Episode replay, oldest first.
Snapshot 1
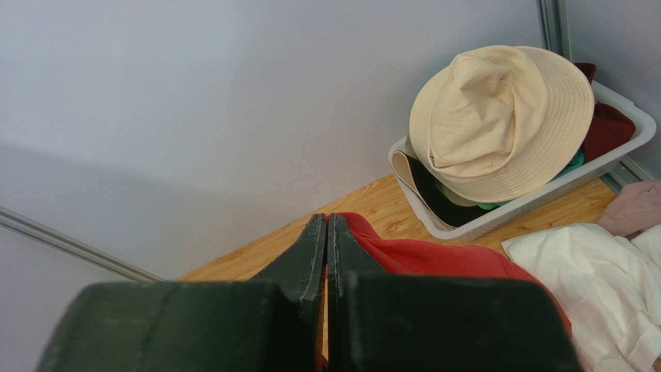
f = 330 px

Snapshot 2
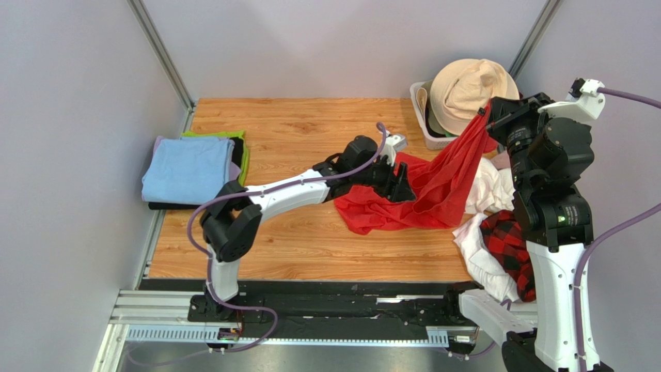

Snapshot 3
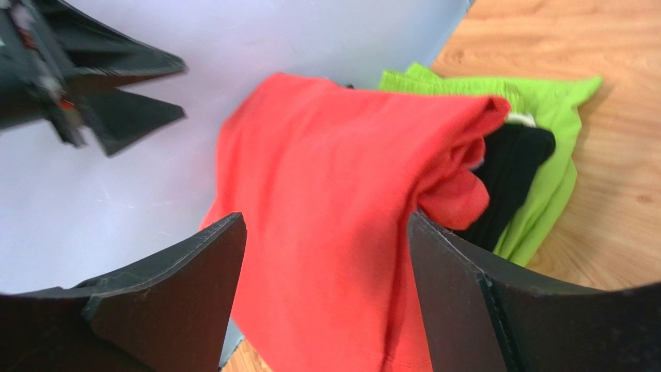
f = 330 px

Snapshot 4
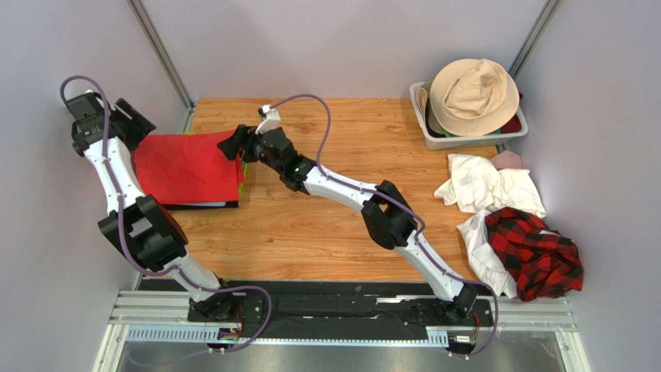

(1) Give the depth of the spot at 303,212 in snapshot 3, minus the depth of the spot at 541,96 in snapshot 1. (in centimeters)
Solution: -23.9 cm
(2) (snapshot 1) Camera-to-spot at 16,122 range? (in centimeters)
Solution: Approx. 62.6 cm
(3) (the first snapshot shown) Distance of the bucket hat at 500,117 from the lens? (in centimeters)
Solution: Approx. 46.5 cm
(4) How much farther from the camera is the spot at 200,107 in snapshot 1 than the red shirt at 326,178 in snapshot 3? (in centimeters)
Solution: 42.4 cm
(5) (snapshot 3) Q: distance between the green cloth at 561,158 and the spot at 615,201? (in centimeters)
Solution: Approx. 4.6 cm
